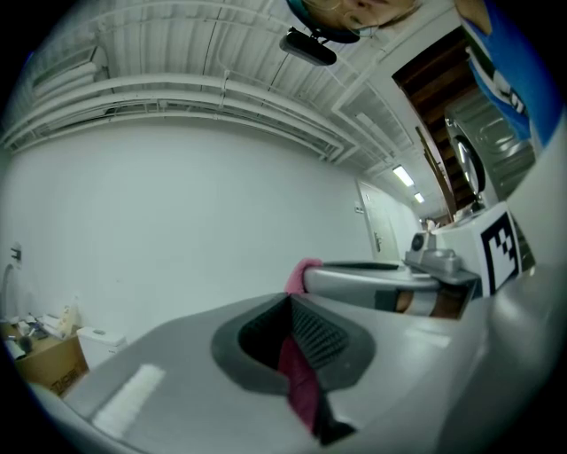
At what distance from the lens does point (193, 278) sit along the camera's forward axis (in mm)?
783

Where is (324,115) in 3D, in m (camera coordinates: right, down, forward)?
(0.489, -1.447, 1.415)

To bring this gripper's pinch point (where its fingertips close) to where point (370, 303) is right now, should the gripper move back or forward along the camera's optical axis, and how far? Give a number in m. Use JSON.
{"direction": "back", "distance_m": 0.028}

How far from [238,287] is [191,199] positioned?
30.41 inches

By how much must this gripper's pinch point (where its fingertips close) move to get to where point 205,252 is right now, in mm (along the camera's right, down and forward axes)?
(-596, 133, 764)

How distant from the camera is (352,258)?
160.1 cm

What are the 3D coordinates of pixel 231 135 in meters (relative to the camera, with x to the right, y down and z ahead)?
(-0.609, -1.006, 1.241)

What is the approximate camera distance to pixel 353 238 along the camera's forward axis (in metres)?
1.724

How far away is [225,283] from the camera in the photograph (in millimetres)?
879

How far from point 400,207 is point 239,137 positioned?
4.424 m

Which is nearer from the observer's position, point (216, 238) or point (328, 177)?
point (216, 238)

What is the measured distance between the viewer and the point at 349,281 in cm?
9.6

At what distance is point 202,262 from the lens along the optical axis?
0.842 meters

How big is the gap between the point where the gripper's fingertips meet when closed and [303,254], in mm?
1183

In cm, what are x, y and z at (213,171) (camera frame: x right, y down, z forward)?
(-65.9, -49.0, 105.3)

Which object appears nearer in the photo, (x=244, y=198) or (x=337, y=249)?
(x=244, y=198)

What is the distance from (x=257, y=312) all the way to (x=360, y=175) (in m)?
2.932

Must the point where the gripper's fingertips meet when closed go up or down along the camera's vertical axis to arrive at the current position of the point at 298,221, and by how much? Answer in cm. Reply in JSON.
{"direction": "up", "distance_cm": 10.7}

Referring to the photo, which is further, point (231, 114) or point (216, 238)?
point (231, 114)

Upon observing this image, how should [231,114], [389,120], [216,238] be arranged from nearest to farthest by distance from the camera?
1. [216,238]
2. [231,114]
3. [389,120]

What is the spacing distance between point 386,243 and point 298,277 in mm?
2847

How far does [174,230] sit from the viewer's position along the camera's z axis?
2.623ft

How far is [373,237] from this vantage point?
2002mm

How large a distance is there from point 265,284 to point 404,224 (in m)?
4.153

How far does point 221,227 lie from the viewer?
97.5 cm

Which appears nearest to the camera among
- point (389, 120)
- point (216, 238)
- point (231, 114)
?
point (216, 238)

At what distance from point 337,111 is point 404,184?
3.726 m
